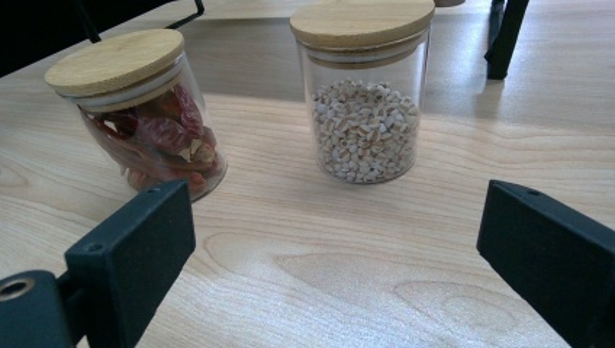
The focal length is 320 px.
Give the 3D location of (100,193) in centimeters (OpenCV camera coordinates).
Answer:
(-14.6, 1.4, 22.2)

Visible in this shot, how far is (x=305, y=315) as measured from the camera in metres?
0.139

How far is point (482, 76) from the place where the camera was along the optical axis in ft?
0.905

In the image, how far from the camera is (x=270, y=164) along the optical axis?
0.221m

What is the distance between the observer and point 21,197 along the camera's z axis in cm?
23.0

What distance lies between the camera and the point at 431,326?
129 mm

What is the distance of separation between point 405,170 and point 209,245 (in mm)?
124

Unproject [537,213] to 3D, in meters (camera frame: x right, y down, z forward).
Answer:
(0.053, 0.009, 0.073)

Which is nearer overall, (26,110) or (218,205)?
(218,205)

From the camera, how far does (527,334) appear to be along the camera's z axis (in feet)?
0.401

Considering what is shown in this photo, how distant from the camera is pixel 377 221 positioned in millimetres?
173

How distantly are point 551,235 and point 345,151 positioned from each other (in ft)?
0.385

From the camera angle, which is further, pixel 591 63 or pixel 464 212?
pixel 591 63

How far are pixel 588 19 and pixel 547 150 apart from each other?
0.814 ft

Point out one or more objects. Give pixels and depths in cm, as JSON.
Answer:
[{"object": "chilli jar", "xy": [145, 115], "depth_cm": 16.2}]

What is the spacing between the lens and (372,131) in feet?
0.549

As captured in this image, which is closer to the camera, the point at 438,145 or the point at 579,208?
the point at 579,208

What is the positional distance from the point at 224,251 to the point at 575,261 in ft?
0.485
